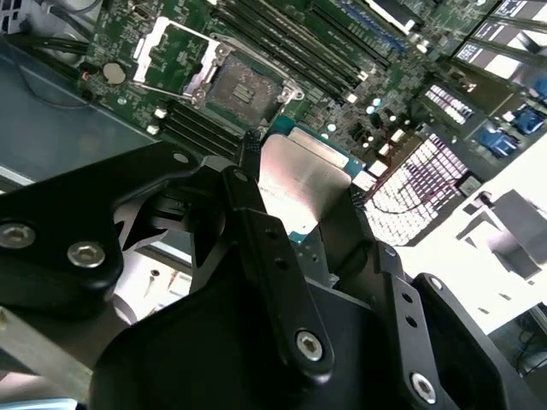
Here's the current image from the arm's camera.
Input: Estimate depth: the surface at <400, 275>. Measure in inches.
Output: about 4.2 inches
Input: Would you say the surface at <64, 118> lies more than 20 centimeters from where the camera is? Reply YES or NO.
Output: YES
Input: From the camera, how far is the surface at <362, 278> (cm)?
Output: about 11.1 centimeters
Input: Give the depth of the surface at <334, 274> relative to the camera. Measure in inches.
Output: about 5.2 inches
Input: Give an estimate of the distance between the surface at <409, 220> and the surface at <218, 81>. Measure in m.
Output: about 0.214 meters
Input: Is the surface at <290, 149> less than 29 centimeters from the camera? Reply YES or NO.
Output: YES
